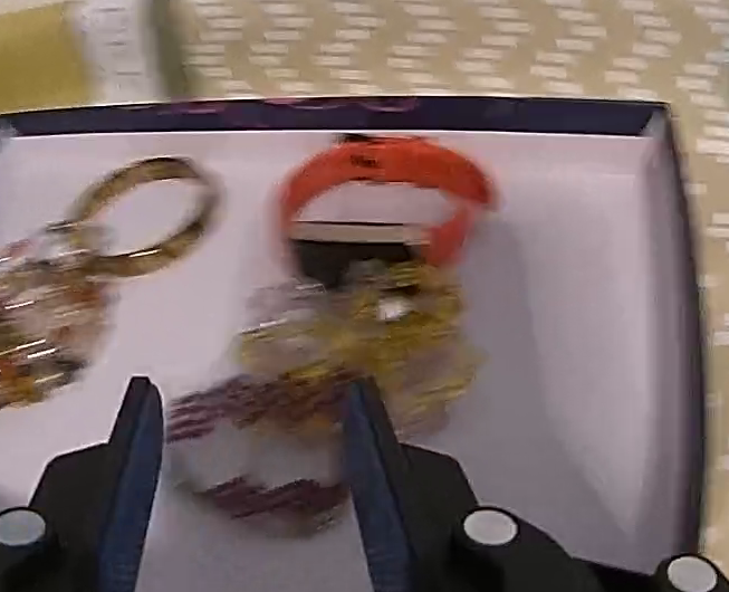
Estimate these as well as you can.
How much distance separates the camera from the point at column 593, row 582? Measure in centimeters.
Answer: about 7.7 centimeters
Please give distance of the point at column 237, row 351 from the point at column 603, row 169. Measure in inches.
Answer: about 5.5 inches
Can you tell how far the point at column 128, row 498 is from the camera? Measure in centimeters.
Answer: about 8.6 centimeters
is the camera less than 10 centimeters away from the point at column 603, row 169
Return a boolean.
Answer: false
